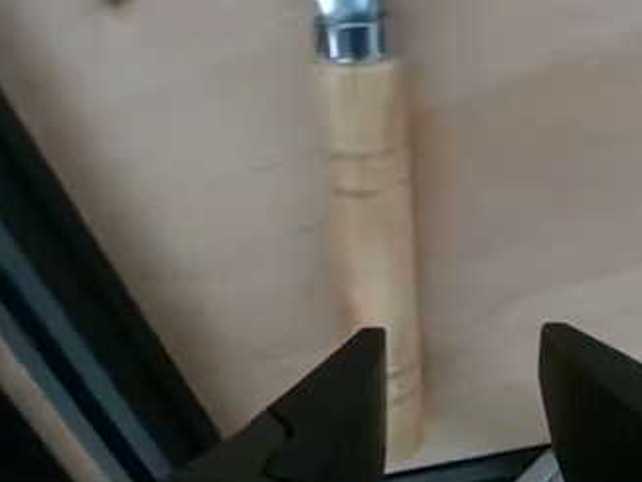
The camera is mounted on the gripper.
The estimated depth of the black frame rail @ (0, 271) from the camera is 15.8 cm.
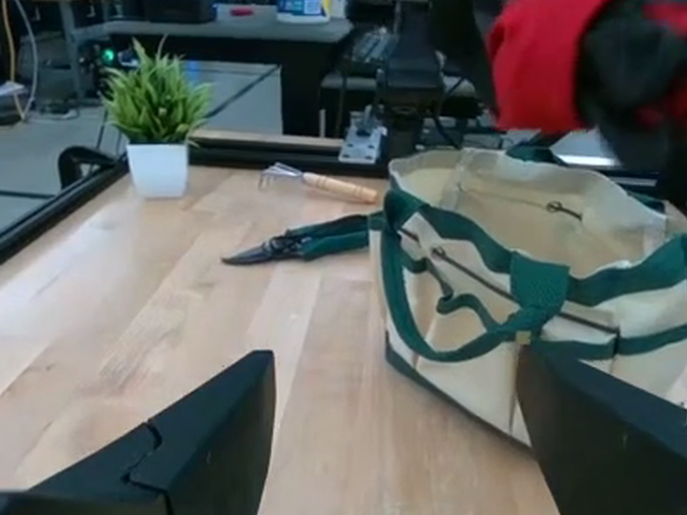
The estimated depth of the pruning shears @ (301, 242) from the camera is 56.3 cm.
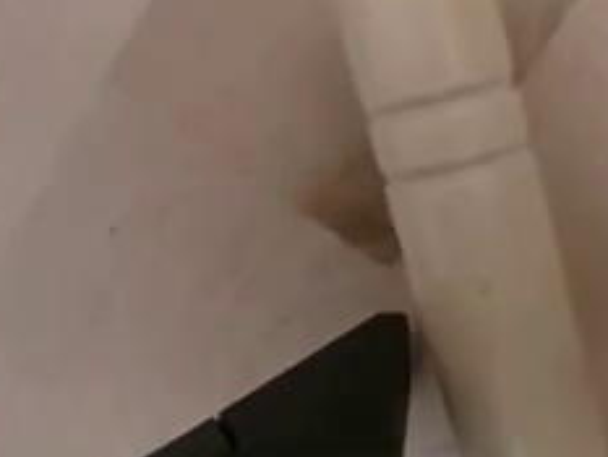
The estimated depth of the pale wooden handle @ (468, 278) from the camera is 9.6 cm.
